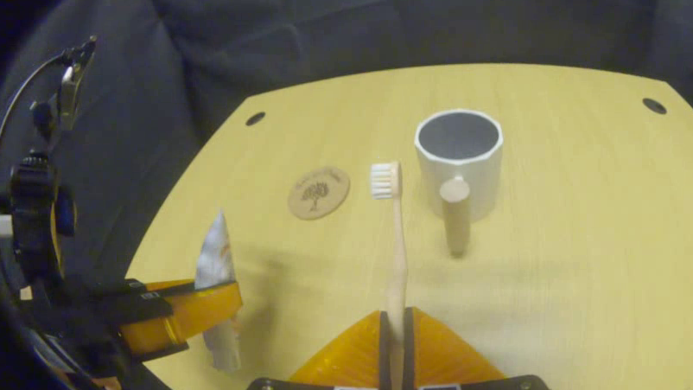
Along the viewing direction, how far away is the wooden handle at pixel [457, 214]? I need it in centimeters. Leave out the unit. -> 18.5
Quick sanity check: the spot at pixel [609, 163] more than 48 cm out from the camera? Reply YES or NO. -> NO
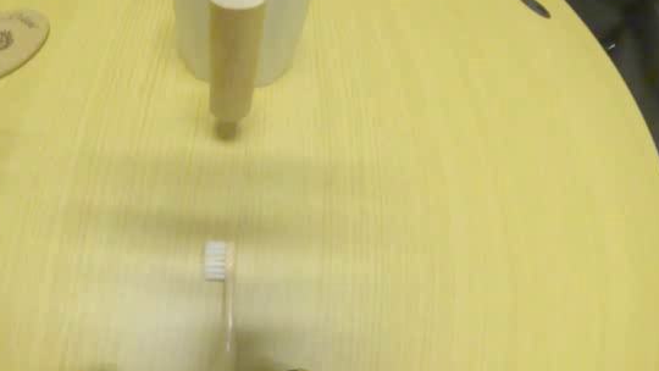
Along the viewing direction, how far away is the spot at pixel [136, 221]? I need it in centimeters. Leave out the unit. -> 17.4
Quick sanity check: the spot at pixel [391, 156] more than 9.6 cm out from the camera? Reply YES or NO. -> YES
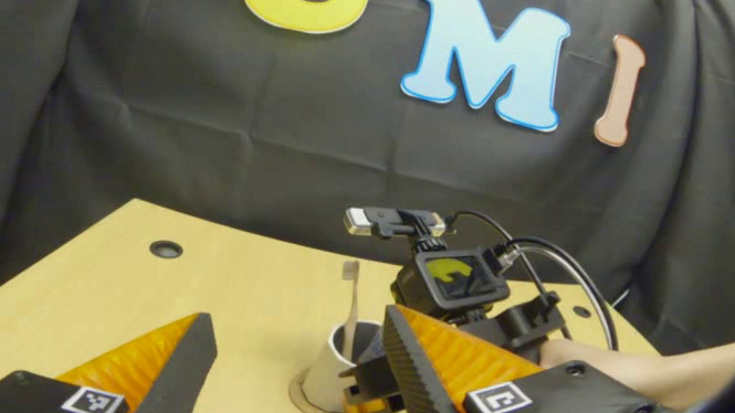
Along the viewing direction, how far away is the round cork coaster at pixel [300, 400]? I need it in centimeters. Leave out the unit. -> 36.9
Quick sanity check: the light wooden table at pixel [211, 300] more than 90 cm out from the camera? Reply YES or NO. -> NO
